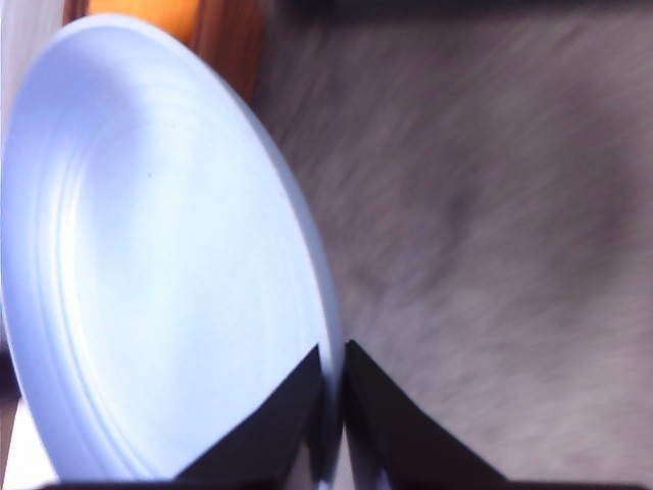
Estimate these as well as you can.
Operator: I'd like to know which is nearer the camera: the spot at (x=393, y=111) or the spot at (x=229, y=103).
Robot: The spot at (x=229, y=103).
Operator: Give an estimate of the distance between the spot at (x=74, y=97) and the spot at (x=154, y=456).
Robot: 144 millimetres.
Operator: Kindly provide the distance between the spot at (x=393, y=111) and the spot at (x=229, y=103).
Robot: 154 millimetres.
Operator: Does the spot at (x=348, y=213) or the spot at (x=617, y=192) sit farther from the camera?
Robot: The spot at (x=348, y=213).
Operator: What is the distance between the spot at (x=124, y=387) and the spot at (x=617, y=192), measured point to point?
Robot: 219 millimetres.
Operator: Could you estimate how far the spot at (x=154, y=456) is from the camera?
Robot: 187 millimetres.
